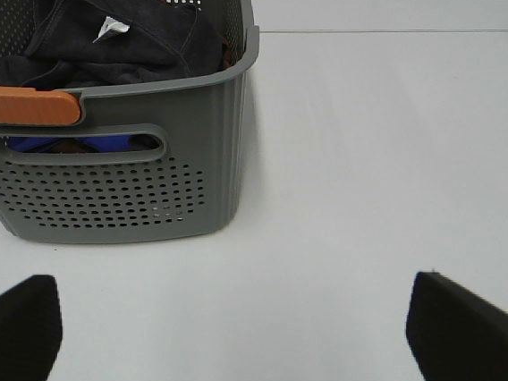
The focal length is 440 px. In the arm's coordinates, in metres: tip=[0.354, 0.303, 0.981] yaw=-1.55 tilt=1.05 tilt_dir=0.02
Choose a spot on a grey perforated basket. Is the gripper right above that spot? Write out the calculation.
Grey perforated basket: at (113, 185)
Spot straight below the gripper: below the picture
Gap right in the picture ≈ -0.096 m
Gap up in the picture ≈ 0.179 m
Picture right, in the arm's axes = (cos(yaw), sin(yaw)) = (cos(-1.55), sin(-1.55)) = (0.021, -1.000)
Picture up, in the arm's axes = (-sin(yaw), cos(yaw)) = (1.000, 0.021)
Move = gap right * picture right + gap up * picture up = -0.096 * (0.021, -1.000) + 0.179 * (1.000, 0.021) = (0.177, 0.100) m
New position = tip + move = (0.354, 0.303) + (0.177, 0.100) = (0.531, 0.403) m
Distance to move = sqrt(0.177^2 + 0.100^2) = 0.203 m
Lined up (within 0.02 m)? 0.203 >= 0.02, so no
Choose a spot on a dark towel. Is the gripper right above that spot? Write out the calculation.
Dark towel: at (122, 43)
Spot straight below the gripper: below the picture
Gap right in the picture ≈ -0.113 m
Gap up in the picture ≈ 0.354 m
Picture right, in the arm's axes = (cos(yaw), sin(yaw)) = (cos(-1.55), sin(-1.55)) = (0.021, -1.000)
Picture up, in the arm's axes = (-sin(yaw), cos(yaw)) = (1.000, 0.021)
Move = gap right * picture right + gap up * picture up = -0.113 * (0.021, -1.000) + 0.354 * (1.000, 0.021) = (0.352, 0.120) m
New position = tip + move = (0.354, 0.303) + (0.352, 0.120) = (0.706, 0.423) m
Distance to move = sqrt(0.352^2 + 0.120^2) = 0.372 m
Lined up (within 0.02 m)? 0.372 >= 0.02, so no
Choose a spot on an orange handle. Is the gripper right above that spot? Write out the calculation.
Orange handle: at (13, 105)
Spot straight below the gripper: below the picture
Gap right in the picture ≈ -0.139 m
Gap up in the picture ≈ 0.168 m
Picture right, in the arm's axes = (cos(yaw), sin(yaw)) = (cos(-1.55), sin(-1.55)) = (0.021, -1.000)
Picture up, in the arm's axes = (-sin(yaw), cos(yaw)) = (1.000, 0.021)
Move = gap right * picture right + gap up * picture up = -0.139 * (0.021, -1.000) + 0.168 * (1.000, 0.021) = (0.165, 0.143) m
New position = tip + move = (0.354, 0.303) + (0.165, 0.143) = (0.519, 0.446) m
Distance to move = sqrt(0.165^2 + 0.143^2) = 0.218 m
Lined up (within 0.02 m)? 0.218 >= 0.02, so no
